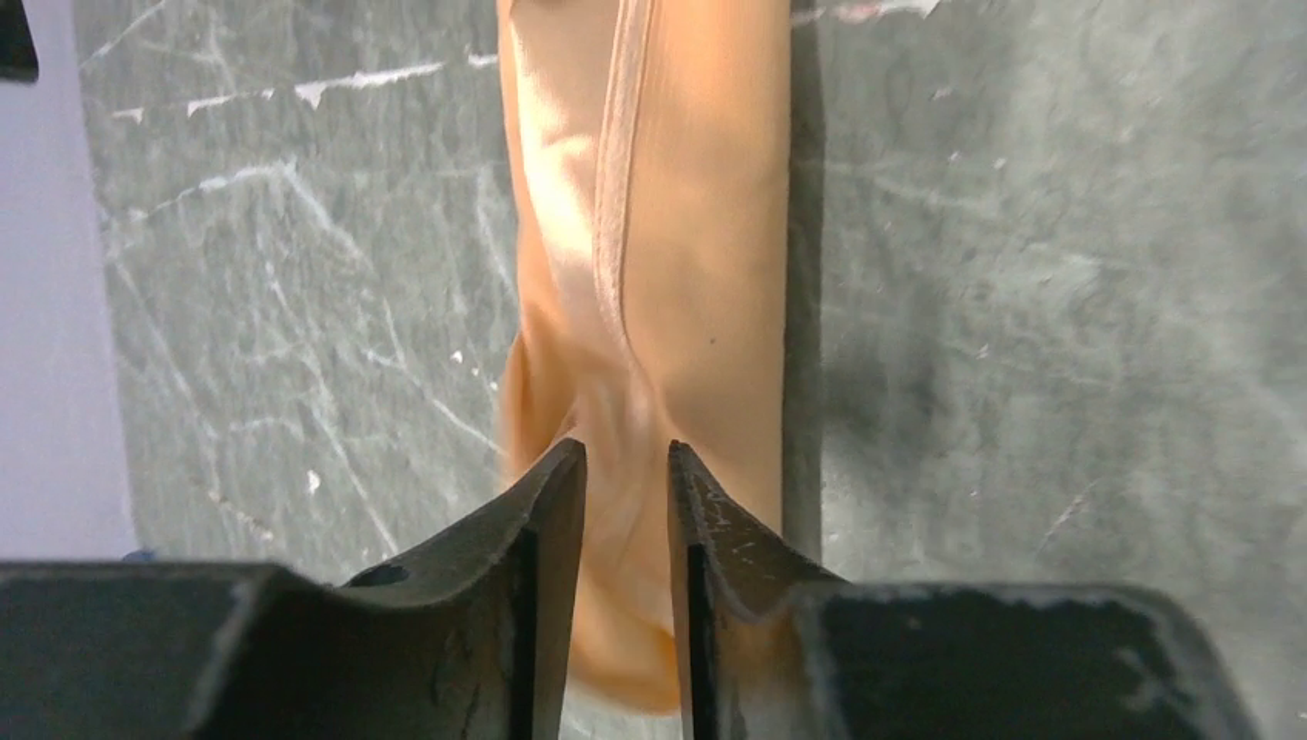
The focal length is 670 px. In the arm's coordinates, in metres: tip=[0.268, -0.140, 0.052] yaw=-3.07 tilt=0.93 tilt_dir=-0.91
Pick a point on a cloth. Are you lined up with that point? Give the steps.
Cloth: pixel (646, 80)
Where the gripper would land if it went straight down: (721, 420)
Error right in the image ≈ -0.008 m
Error up in the image ≈ 0.084 m
Image right, in the arm's axes = (cos(yaw), sin(yaw)) = (cos(-3.07), sin(-3.07)) = (-0.997, -0.072)
Image up, in the arm's axes = (-sin(yaw), cos(yaw)) = (0.072, -0.997)
Move = error right × image right + error up × image up = -0.008 × (-0.997, -0.072) + 0.084 × (0.072, -0.997) = (0.014, -0.083) m
New position = tip + move = (0.268, -0.140) + (0.014, -0.083) = (0.282, -0.223) m
Length of the move = √(0.014² + (-0.083)²) = 0.084 m
Lined up (within 0.02 m)? 0.084 ≥ 0.02, so no
